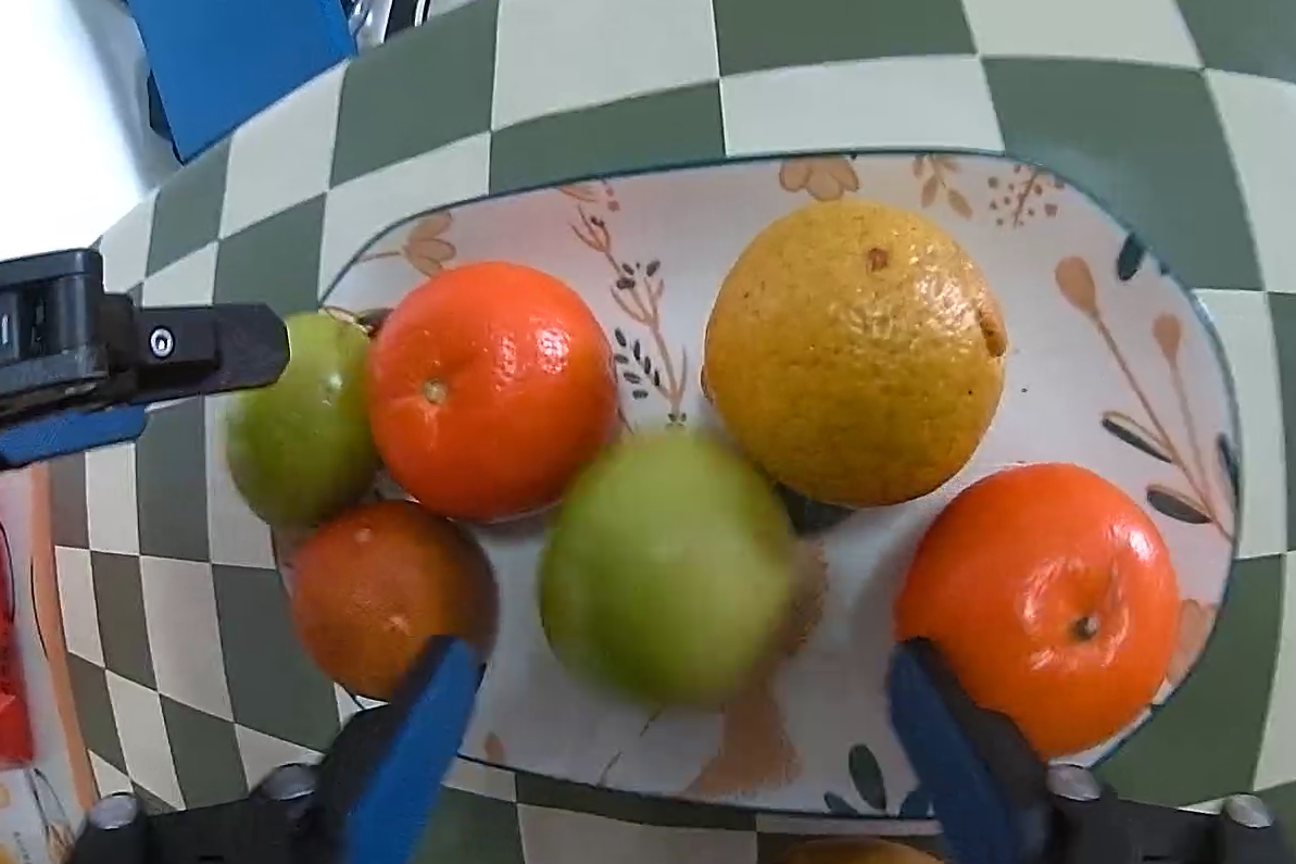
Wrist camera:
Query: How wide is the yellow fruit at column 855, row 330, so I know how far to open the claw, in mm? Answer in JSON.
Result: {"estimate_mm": 56}
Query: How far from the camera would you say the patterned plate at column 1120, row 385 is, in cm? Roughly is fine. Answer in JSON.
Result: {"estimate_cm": 14}
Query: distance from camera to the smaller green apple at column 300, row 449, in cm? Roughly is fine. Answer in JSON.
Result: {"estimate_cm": 16}
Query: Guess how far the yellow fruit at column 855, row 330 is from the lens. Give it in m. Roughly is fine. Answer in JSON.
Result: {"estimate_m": 0.11}
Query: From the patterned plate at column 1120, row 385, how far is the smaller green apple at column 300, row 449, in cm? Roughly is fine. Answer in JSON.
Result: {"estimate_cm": 21}
